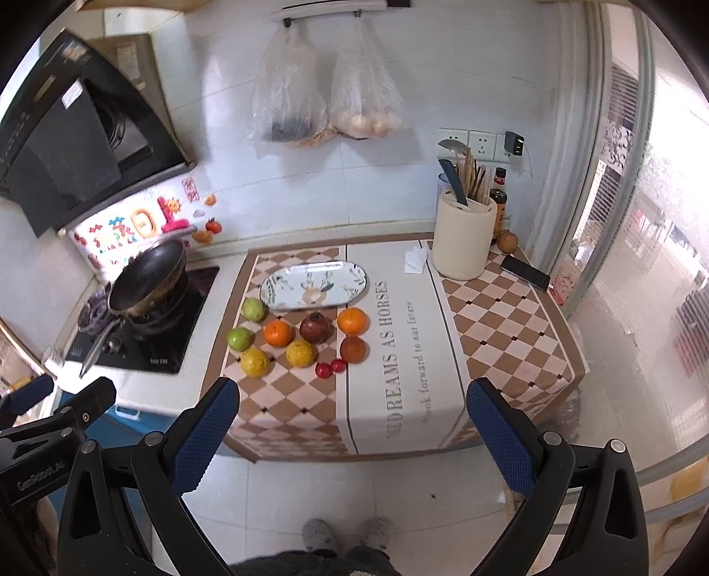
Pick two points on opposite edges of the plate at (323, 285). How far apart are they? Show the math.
True span: about 28.7 cm
Edge pixels: (260, 291), (367, 280)
Span in the image = sqrt((367 - 260)^2 + (291 - 280)^2) = 108 px
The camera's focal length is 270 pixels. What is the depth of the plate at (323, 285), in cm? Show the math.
Distance = focal length * true span / span in the image = 270 * 28.7 / 108 = 71.8 cm
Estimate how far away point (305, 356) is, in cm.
54.7
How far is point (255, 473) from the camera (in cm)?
106.2
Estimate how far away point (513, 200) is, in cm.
76.0
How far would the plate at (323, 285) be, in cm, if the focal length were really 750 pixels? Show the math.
Distance = focal length * true span / span in the image = 750 * 28.7 / 108 = 199.3 cm
